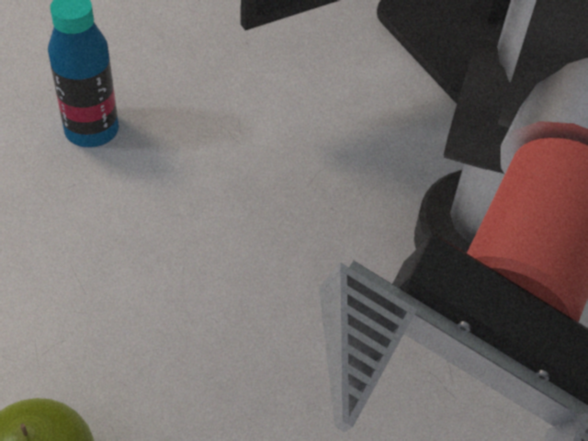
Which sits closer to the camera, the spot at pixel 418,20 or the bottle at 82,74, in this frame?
The bottle at 82,74.
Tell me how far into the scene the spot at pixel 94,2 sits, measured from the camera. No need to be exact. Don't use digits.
Thirty-four inches.
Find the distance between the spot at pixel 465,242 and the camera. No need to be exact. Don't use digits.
Twenty-six inches.
